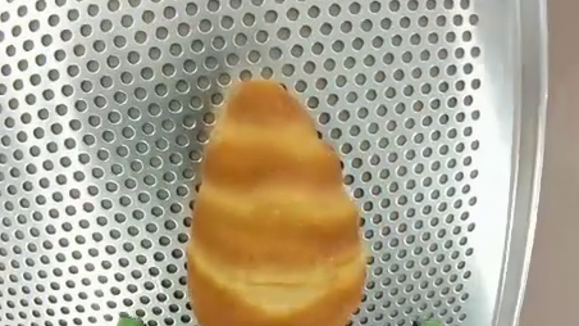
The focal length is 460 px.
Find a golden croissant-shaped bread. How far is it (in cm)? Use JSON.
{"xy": [276, 240], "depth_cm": 15.0}
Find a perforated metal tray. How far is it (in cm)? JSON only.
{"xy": [24, 136], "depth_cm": 17.0}
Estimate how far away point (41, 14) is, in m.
0.150
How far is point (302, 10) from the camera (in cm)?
16.4
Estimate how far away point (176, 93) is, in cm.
17.0
